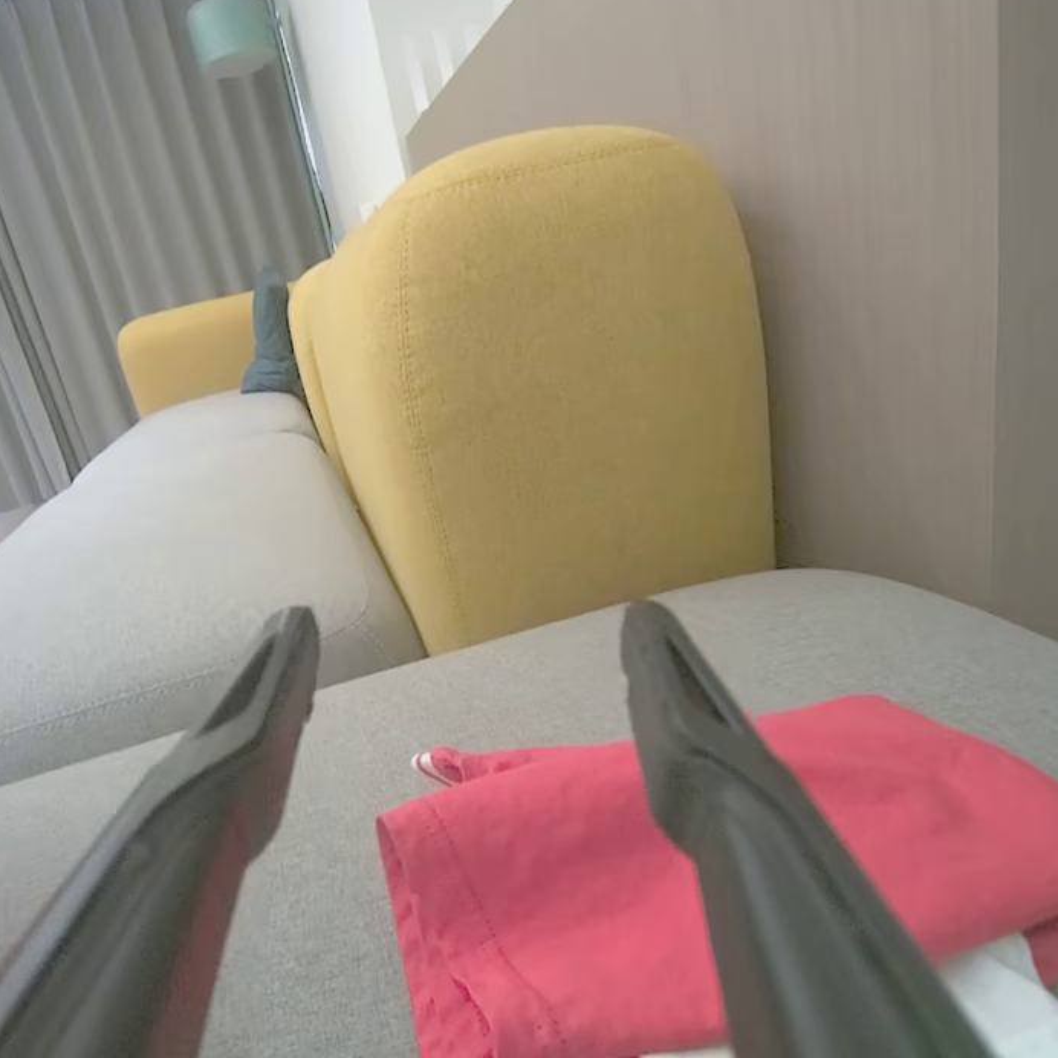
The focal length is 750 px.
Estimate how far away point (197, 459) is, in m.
1.426
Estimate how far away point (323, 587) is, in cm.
70.8
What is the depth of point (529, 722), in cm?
37.2
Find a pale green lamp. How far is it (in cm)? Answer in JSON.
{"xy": [231, 34], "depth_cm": 279.9}
